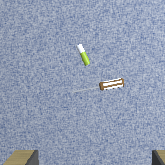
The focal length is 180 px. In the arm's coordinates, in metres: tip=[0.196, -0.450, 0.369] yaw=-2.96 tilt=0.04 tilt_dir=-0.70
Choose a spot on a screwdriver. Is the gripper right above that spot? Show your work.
Screwdriver: at (106, 85)
Going straight down, the gripper lands at: (99, 89)
Error right in the picture ≈ 0.015 m
Error up in the picture ≈ 0.012 m
Picture right, in the arm's axes = (cos(yaw), sin(yaw)) = (cos(-2.96), sin(-2.96)) = (-0.984, -0.181)
Picture up, in the arm's axes = (-sin(yaw), cos(yaw)) = (0.181, -0.984)
Move = error right × picture right + error up × picture up = 0.015 × (-0.984, -0.181) + 0.012 × (0.181, -0.984) = (-0.013, -0.015) m
New position = tip + move = (0.196, -0.450) + (-0.013, -0.015) = (0.183, -0.465) m
Distance to move = √((-0.013)² + (-0.015)²) = 0.01985 m
Lined up (within 0.02 m)? 0.01985 < 0.02, so yes
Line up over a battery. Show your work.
Battery: at (83, 54)
Going straight down, the gripper lands at: (99, 89)
Error right in the picture ≈ -0.039 m
Error up in the picture ≈ 0.082 m
Picture right, in the arm's axes = (cos(yaw), sin(yaw)) = (cos(-2.96), sin(-2.96)) = (-0.984, -0.181)
Picture up, in the arm's axes = (-sin(yaw), cos(yaw)) = (0.181, -0.984)
Move = error right × picture right + error up × picture up = -0.039 × (-0.984, -0.181) + 0.082 × (0.181, -0.984) = (0.053, -0.074) m
New position = tip + move = (0.196, -0.450) + (0.053, -0.074) = (0.249, -0.524) m
Distance to move = √(0.053² + (-0.074)²) = 0.091 m
Already lined up (within 0.02 m)? 0.091 ≥ 0.02, so no
